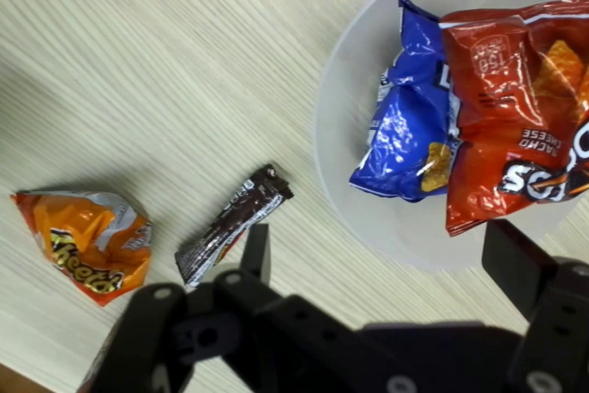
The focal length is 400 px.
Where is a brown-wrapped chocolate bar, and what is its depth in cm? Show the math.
Pixel: (234, 218)
Opposite edges: (179, 270), (282, 176)
Size in pixels = √((282 − 179)² + (270 − 176)²) = 139 px
True size ≈ 11.8 cm
Depth = focal length × true size ÷ size in pixels = 400 × 11.8 ÷ 139 = 34.0 cm
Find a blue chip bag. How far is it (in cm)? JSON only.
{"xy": [414, 126], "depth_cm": 27.1}
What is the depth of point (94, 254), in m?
0.309
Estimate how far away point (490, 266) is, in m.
0.156
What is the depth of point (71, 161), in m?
0.332
